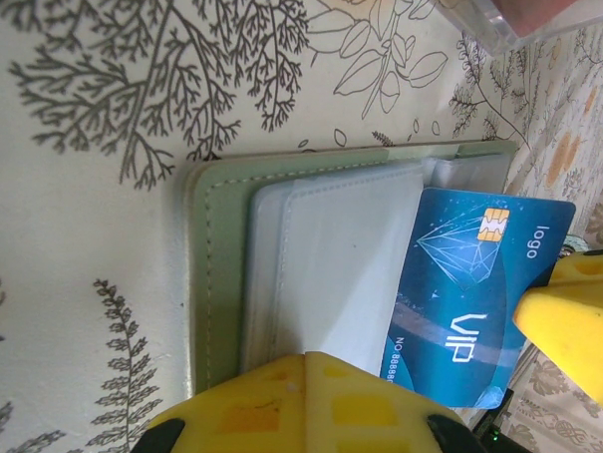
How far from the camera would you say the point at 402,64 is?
3.86 inches

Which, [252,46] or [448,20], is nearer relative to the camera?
[252,46]

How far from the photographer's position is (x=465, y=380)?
137 mm

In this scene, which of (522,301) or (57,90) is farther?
(522,301)

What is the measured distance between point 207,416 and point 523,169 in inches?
8.34

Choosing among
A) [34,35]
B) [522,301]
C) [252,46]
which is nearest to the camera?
[34,35]

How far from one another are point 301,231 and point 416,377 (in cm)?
8.8

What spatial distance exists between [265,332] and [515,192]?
18.9cm

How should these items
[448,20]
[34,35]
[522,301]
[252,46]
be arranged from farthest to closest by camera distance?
[522,301] > [448,20] > [252,46] > [34,35]

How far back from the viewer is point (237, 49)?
0.209 ft

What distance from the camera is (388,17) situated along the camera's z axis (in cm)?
8.8

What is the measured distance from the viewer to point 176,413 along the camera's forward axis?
0.215ft

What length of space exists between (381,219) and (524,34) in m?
0.08

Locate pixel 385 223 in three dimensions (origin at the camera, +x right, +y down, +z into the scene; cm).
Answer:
(2.3, -0.1, 10.7)

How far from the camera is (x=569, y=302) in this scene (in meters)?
0.12

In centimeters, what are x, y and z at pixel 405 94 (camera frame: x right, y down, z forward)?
(2.8, -3.5, 10.4)

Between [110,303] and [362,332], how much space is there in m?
0.08

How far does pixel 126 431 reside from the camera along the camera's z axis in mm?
72

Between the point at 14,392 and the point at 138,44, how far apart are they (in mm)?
53

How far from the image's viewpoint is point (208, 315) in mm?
75

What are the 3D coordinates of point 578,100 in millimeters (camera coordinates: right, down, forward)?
(181, -82, 253)

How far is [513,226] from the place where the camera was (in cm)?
12.0

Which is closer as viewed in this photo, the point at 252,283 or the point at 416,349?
the point at 252,283
